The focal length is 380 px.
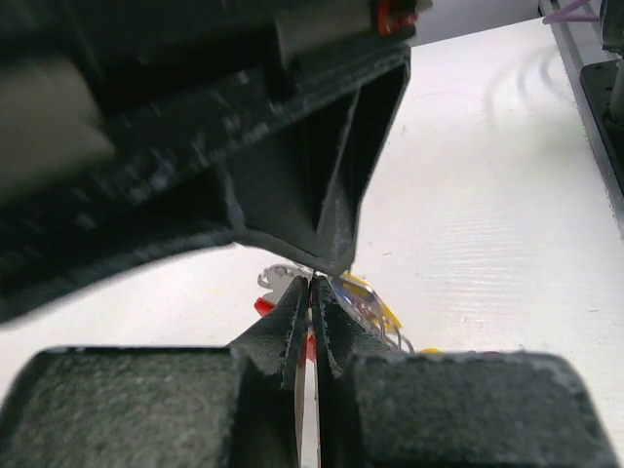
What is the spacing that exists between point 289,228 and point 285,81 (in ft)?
0.152

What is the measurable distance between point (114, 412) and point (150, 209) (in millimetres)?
39

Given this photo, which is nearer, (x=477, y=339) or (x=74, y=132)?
(x=74, y=132)

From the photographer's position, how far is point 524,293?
267mm

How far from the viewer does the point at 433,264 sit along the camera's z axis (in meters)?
0.308

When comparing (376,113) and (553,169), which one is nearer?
(376,113)

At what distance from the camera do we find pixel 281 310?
0.105m

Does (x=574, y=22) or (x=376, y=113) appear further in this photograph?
(x=574, y=22)

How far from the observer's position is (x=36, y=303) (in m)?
0.045

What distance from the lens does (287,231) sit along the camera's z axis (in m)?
0.102

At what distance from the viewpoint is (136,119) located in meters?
0.047

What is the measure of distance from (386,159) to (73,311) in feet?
1.266

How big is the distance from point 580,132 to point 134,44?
41.1 cm

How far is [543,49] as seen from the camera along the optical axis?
0.445 metres

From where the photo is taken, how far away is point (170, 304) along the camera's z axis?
38.0cm

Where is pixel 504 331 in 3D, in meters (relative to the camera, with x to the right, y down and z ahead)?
(0.129, 0.063, 0.255)

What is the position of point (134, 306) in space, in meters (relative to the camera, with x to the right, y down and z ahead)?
(-0.186, 0.072, 0.397)
